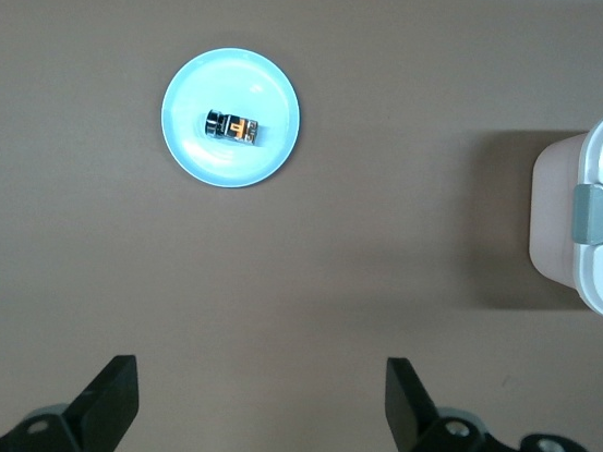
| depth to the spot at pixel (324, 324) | 61.0 centimeters. |
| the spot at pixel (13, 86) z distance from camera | 56.4 centimeters. |
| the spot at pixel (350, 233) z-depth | 60.3 centimeters. |
